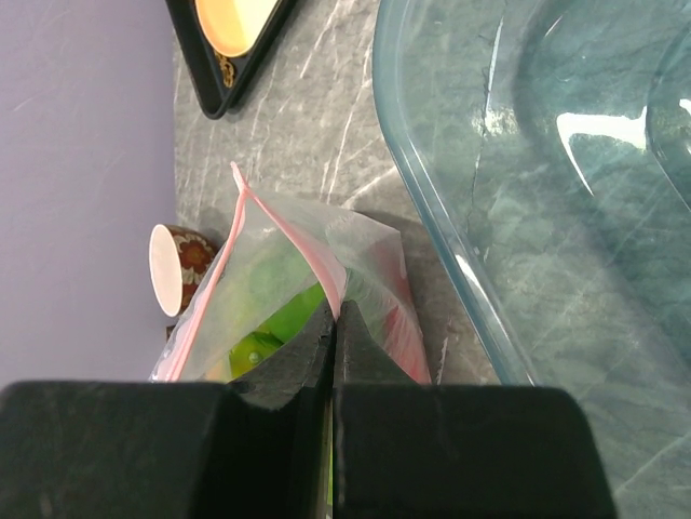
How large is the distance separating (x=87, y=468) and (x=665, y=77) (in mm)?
244

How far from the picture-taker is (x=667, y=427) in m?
0.20

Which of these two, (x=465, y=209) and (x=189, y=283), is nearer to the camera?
(x=465, y=209)

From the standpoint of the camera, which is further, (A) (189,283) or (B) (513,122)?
(A) (189,283)

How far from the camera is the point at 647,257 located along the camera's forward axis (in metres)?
0.20

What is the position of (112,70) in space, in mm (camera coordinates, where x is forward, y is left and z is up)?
(571, 328, 253)

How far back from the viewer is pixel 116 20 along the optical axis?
0.56m

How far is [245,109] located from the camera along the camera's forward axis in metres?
0.46

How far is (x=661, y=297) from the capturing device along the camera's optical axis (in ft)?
0.66

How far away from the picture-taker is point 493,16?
24.4cm

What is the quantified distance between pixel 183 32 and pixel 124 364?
51.1 centimetres

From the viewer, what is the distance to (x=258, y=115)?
44.1 centimetres

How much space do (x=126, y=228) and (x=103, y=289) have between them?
3.88 inches

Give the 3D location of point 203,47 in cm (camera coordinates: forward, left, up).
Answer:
(49.8, 17.8, 24.8)

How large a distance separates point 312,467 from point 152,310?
2.335 ft

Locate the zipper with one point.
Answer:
[286, 228]

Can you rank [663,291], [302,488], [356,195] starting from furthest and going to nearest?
[356,195] → [663,291] → [302,488]

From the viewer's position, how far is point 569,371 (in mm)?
236
